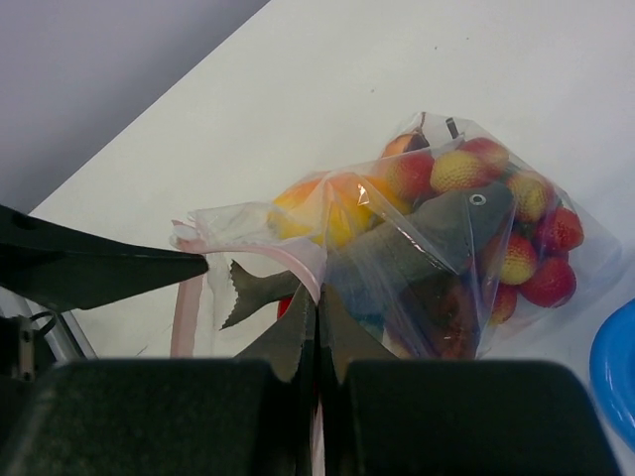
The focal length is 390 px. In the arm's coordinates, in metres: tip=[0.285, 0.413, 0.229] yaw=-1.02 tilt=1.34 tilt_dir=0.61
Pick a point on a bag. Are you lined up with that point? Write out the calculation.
Bag: at (448, 247)
Going straight down, the gripper lands at: (381, 370)
Gap right in the picture ≈ 0.060 m
Gap up in the picture ≈ 0.054 m
Picture right, in the arm's axes = (cos(yaw), sin(yaw)) = (cos(-1.02), sin(-1.02)) = (0.523, -0.852)
Picture up, in the arm's axes = (-sin(yaw), cos(yaw)) = (0.852, 0.523)
Move = gap right · picture right + gap up · picture up = 0.060 · (0.523, -0.852) + 0.054 · (0.852, 0.523) = (0.077, -0.023) m
New position = tip + move = (0.285, 0.413) + (0.077, -0.023) = (0.362, 0.390) m
Distance to move = √(0.077² + (-0.023)²) = 0.080 m
Lined up (within 0.02 m)? 0.080 ≥ 0.02, so no
